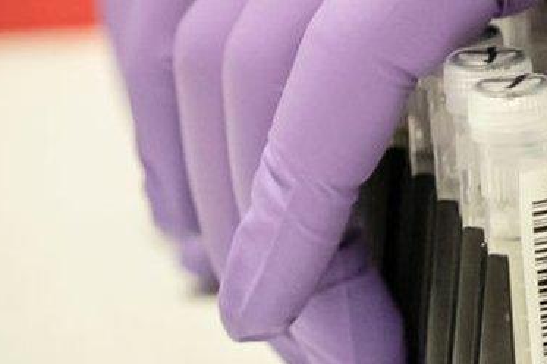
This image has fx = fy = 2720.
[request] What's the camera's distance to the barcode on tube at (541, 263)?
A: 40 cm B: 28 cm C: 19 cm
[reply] A
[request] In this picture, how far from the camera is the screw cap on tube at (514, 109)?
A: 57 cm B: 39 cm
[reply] B
